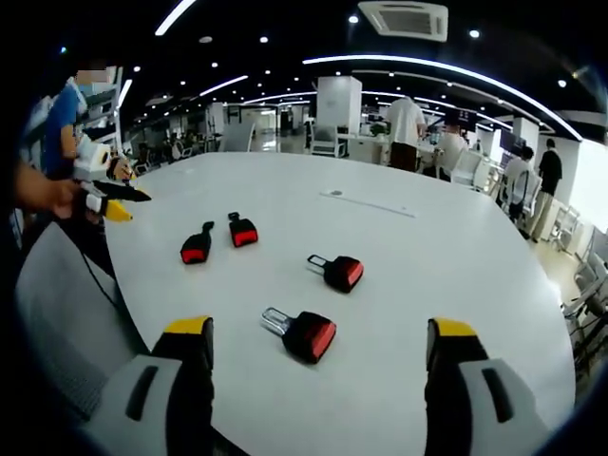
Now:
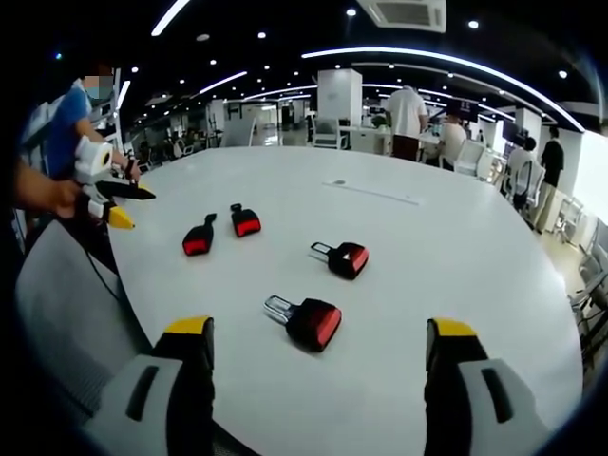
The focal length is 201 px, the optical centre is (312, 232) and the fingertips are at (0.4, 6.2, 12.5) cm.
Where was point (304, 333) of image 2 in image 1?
[300, 346]
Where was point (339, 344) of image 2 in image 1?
[334, 356]
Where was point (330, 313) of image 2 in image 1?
[324, 326]
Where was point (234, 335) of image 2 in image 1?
[232, 344]
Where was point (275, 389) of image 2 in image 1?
[271, 398]
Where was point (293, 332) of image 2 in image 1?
[289, 345]
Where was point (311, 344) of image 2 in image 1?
[306, 356]
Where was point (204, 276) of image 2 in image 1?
[202, 286]
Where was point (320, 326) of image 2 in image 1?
[315, 339]
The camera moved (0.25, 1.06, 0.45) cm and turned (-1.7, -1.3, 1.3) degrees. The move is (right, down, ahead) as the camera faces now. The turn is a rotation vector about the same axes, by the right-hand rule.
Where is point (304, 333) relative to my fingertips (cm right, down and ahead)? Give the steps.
In image 1: (300, 346)
Lens distortion: too large to triangulate
Depth by eye ~ 18.0 cm
Right of the camera ~ -0.8 cm
Down from the camera ~ 10.0 cm
Offset = (right, down, depth) - fingertips = (-0.8, 10.0, 18.0) - (0.4, 6.2, 12.5) = (-1.2, 3.8, 5.5) cm
If I closed now, would that point be between the fingertips? no
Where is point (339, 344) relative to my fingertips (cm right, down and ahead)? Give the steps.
In image 1: (334, 356)
Lens distortion: too large to triangulate
Depth by eye ~ 19.0 cm
Right of the camera ~ 2.9 cm
Down from the camera ~ 12.0 cm
Offset = (right, down, depth) - fingertips = (2.9, 12.0, 19.0) - (0.4, 6.2, 12.5) = (2.5, 5.8, 6.5) cm
If I closed now, would that point be between the fingertips? no
